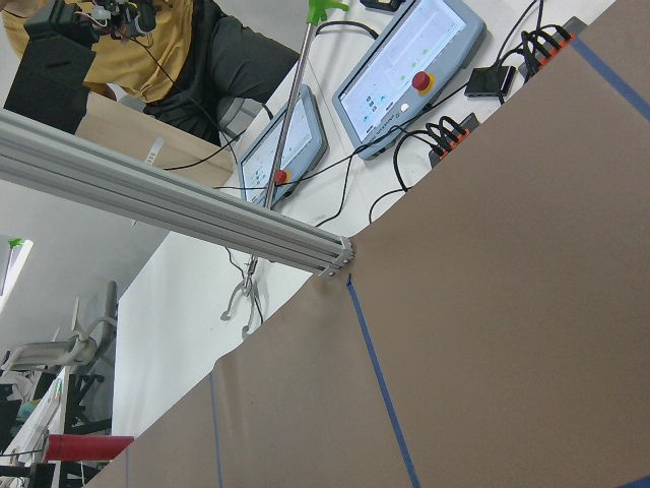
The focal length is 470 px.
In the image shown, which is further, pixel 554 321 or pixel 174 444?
pixel 174 444

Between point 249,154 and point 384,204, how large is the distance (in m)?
0.517

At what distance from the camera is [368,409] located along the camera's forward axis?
23.44 inches

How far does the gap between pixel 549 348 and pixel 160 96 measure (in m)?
1.477

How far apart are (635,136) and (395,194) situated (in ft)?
1.331

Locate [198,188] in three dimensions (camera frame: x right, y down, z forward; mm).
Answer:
(-147, -62, 540)

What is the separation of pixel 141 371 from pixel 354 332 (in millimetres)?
1036

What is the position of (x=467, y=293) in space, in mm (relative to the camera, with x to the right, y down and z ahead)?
(160, 57, 530)

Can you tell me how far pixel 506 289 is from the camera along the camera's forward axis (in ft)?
1.627

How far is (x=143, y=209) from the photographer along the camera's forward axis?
0.521m

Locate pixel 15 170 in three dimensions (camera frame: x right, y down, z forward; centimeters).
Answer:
(-29.6, -6.9, 44.7)

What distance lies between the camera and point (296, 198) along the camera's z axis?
3.422 feet

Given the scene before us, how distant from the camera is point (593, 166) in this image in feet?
1.512

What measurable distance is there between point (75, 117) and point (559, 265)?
1080mm

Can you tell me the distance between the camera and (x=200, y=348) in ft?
3.922

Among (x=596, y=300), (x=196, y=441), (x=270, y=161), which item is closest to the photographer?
(x=596, y=300)

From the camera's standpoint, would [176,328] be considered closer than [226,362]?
No

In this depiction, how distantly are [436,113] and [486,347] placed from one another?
0.431 m

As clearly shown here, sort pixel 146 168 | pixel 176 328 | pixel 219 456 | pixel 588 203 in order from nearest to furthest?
pixel 588 203, pixel 146 168, pixel 219 456, pixel 176 328

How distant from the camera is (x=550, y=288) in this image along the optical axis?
461mm

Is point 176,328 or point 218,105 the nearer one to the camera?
point 176,328

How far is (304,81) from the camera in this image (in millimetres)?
1156

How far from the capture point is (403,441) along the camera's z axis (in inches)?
21.33
